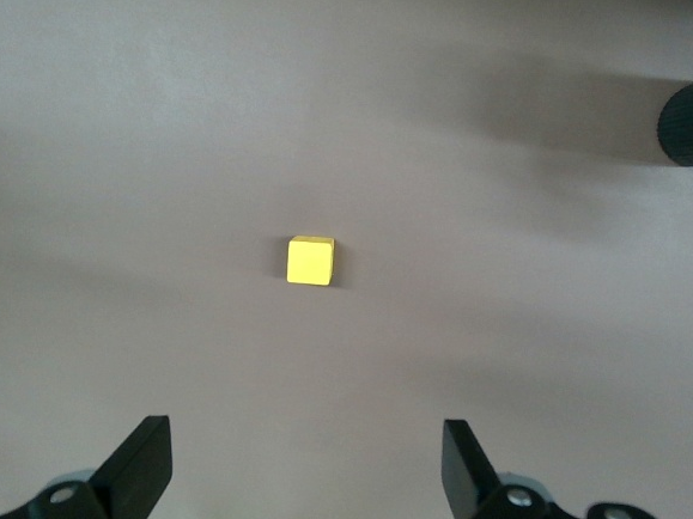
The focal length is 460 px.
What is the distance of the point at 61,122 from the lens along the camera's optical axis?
56.9 centimetres

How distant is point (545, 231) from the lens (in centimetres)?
57.1

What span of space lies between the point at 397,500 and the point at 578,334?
33.7 centimetres

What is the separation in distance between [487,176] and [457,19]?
18.3cm

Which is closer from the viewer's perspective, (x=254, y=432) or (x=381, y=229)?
(x=381, y=229)

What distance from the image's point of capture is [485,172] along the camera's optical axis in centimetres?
56.1

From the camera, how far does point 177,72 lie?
55.3cm

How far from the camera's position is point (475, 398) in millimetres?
615

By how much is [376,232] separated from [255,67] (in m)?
0.245

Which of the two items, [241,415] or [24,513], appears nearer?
[24,513]

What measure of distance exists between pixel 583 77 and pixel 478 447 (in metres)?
0.540

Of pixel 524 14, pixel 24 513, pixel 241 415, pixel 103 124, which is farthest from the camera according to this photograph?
pixel 241 415

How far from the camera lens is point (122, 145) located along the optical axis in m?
0.572

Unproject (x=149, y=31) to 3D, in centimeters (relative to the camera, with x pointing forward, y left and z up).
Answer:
(54.6, 23.5, 27.1)

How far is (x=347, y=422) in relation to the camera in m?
0.629

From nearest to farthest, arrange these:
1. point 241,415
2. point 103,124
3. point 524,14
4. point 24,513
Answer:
point 24,513, point 524,14, point 103,124, point 241,415

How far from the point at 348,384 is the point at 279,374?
0.308 ft

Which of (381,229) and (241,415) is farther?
(241,415)

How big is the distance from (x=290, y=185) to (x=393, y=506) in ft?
1.534

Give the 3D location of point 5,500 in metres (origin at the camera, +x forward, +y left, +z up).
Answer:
(0.673, 0.506, -0.358)

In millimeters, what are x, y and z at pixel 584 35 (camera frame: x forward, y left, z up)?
(528, -272, 256)

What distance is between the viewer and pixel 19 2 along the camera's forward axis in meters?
0.545

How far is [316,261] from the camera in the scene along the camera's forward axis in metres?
0.536
